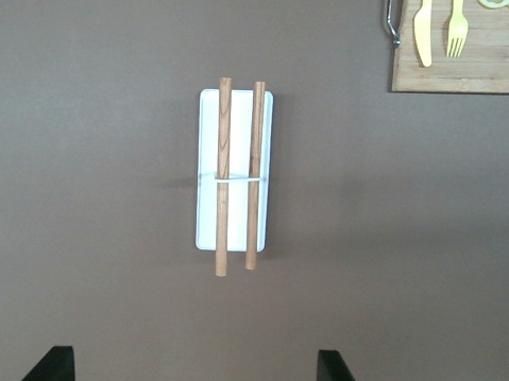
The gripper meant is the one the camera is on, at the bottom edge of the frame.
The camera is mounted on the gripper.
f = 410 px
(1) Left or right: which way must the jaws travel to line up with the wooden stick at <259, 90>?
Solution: For the wooden stick at <259, 90>, it's right.
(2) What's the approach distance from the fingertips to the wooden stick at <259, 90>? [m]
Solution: Around 0.355 m forward.
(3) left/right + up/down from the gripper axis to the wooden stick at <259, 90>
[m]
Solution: It's 0.055 m right and 0.187 m up in the gripper's frame.
